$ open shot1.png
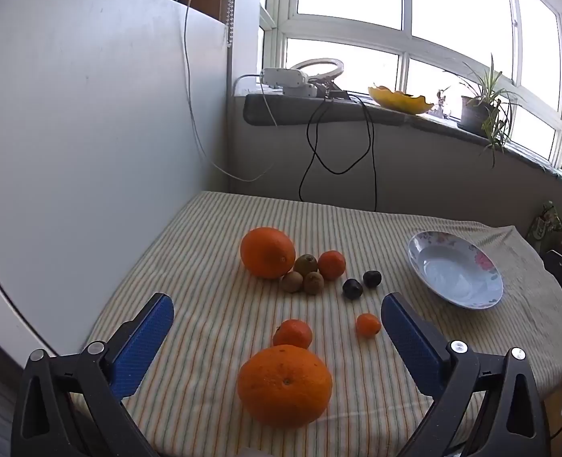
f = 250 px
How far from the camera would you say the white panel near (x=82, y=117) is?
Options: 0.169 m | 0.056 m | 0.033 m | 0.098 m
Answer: 0.169 m
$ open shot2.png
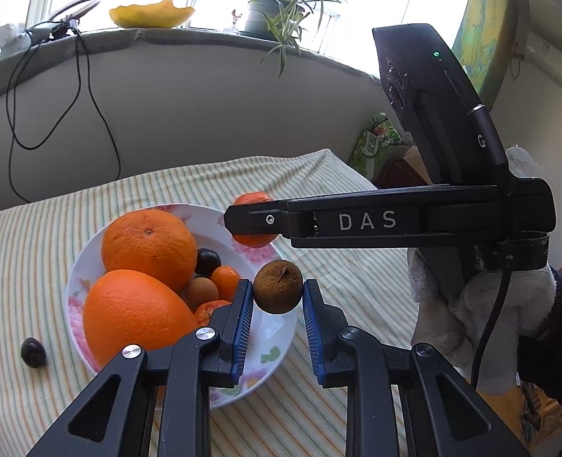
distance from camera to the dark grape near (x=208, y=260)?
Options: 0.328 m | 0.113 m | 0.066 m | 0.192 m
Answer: 0.192 m
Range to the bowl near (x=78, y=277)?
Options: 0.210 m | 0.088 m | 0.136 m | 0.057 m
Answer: 0.136 m
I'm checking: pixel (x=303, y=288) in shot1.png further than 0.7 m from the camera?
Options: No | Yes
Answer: No
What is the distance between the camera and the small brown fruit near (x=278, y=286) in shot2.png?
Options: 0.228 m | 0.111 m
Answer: 0.111 m
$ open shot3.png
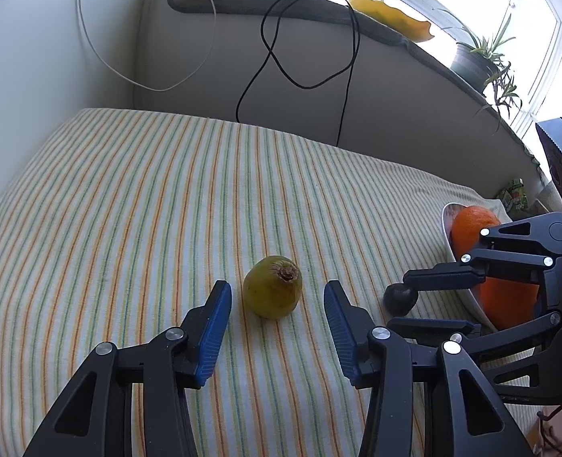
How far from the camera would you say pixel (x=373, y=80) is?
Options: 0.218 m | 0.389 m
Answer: 0.389 m
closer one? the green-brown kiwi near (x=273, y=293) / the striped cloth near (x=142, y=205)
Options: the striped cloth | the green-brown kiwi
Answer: the green-brown kiwi
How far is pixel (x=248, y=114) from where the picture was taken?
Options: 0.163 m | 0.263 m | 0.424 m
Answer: 0.424 m
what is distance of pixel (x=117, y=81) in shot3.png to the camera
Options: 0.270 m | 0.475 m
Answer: 0.270 m
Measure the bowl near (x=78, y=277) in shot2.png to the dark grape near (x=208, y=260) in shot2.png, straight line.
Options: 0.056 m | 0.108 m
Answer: 0.108 m
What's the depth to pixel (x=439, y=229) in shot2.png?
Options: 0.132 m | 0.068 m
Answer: 0.068 m
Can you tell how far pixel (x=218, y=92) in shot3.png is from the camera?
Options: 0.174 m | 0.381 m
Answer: 0.381 m
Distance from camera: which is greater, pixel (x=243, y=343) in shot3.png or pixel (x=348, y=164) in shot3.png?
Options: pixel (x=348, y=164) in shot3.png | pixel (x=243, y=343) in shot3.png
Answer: pixel (x=348, y=164) in shot3.png
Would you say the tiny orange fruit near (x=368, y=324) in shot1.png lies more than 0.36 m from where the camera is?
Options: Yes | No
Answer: No
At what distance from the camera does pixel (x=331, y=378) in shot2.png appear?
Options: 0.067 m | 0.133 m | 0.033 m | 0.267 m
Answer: 0.067 m
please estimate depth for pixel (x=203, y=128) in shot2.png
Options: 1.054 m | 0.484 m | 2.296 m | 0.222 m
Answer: 0.484 m
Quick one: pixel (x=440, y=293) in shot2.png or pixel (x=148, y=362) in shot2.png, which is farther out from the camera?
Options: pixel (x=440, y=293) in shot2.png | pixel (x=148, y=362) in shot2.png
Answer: pixel (x=440, y=293) in shot2.png
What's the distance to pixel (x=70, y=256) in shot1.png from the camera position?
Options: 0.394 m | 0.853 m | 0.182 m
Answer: 0.182 m
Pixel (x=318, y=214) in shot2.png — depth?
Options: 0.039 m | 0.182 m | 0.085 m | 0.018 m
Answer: 0.085 m
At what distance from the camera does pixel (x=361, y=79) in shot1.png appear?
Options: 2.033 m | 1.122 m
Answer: 1.122 m
